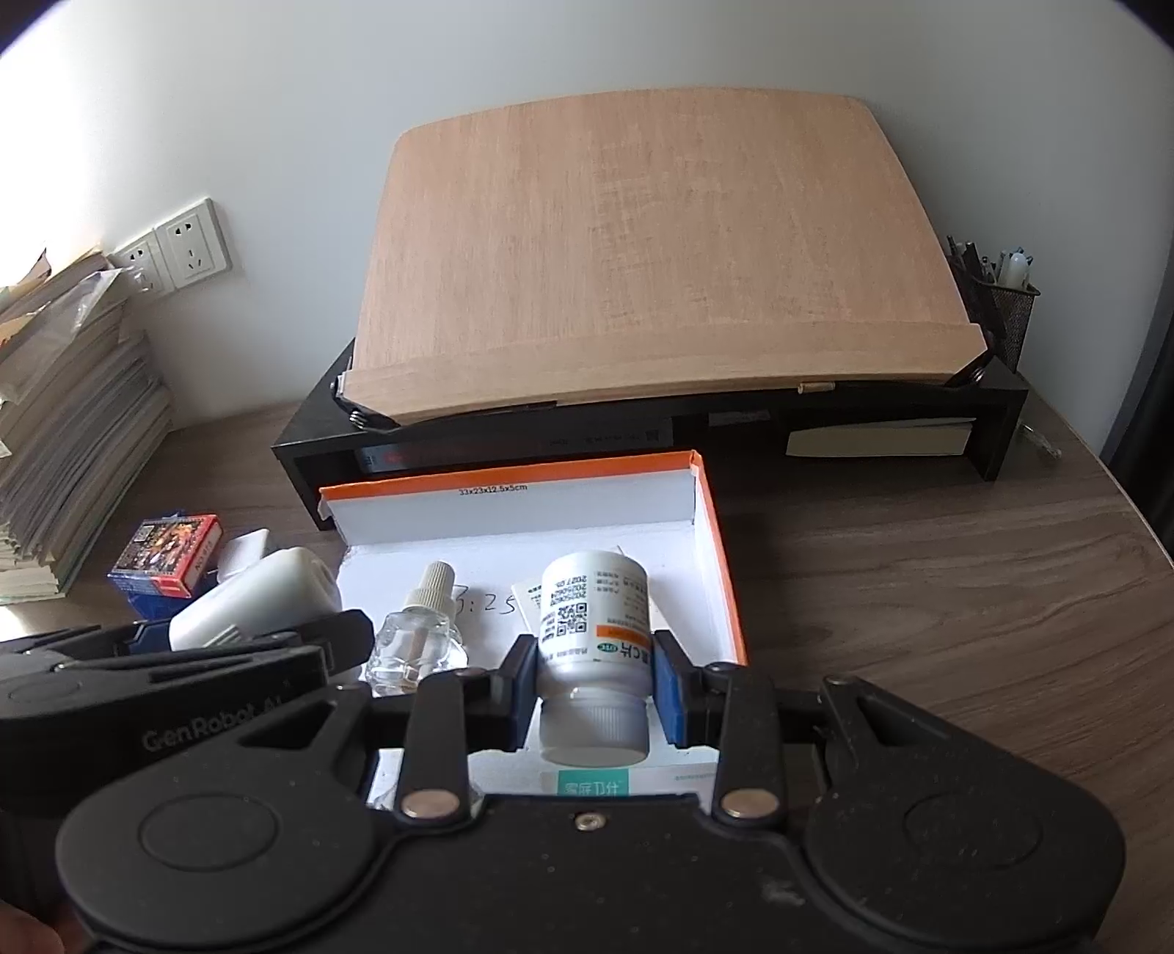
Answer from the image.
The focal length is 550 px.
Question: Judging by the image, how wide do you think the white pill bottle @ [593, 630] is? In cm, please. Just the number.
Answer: 2.6

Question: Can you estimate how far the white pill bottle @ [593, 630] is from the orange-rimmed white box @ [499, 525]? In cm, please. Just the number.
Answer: 20.1

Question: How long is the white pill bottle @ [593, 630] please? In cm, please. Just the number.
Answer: 5.3

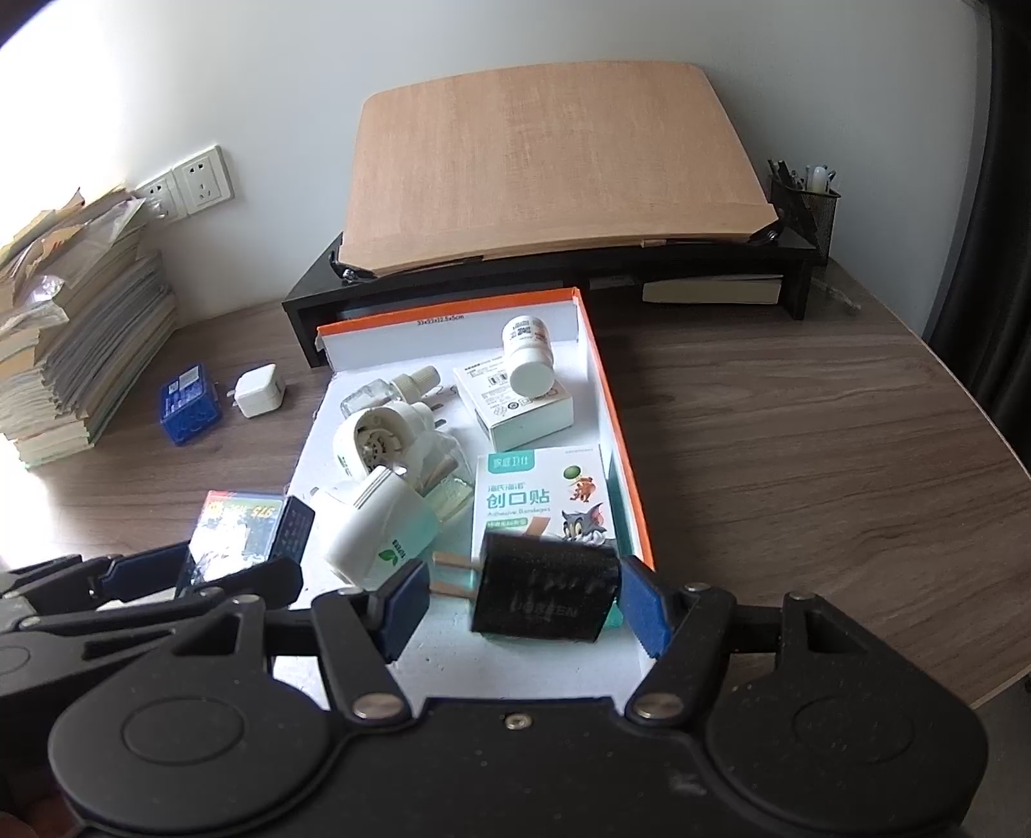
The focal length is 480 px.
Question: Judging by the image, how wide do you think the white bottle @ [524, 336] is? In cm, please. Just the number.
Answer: 3.1

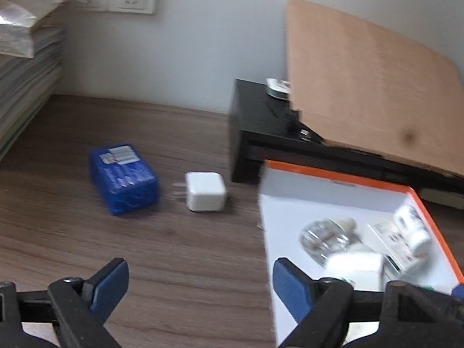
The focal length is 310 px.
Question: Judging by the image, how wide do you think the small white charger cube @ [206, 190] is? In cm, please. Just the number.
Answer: 4.3

